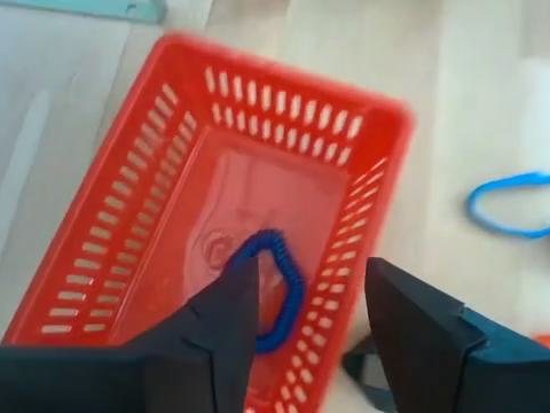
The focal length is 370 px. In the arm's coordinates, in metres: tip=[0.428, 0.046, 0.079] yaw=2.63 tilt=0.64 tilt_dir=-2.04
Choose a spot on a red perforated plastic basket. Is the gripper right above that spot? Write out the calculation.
Red perforated plastic basket: pixel (155, 218)
Going straight down, the gripper lands at: (304, 293)
Error right in the picture ≈ -0.076 m
Error up in the picture ≈ 0.038 m
Picture right, in the arm's axes = (cos(yaw), sin(yaw)) = (cos(2.63), sin(2.63)) = (-0.872, 0.490)
Picture up, in the arm's axes = (-sin(yaw), cos(yaw)) = (-0.490, -0.872)
Move = error right × picture right + error up × picture up = -0.076 × (-0.872, 0.490) + 0.038 × (-0.490, -0.872) = (0.048, -0.070) m
Target = tip + move = (0.428, 0.046) + (0.048, -0.070) = (0.476, -0.024) m
Length of the move = √(0.048² + (-0.070)²) = 0.085 m
Lined up (within 0.02 m)? 0.085 ≥ 0.02, so no
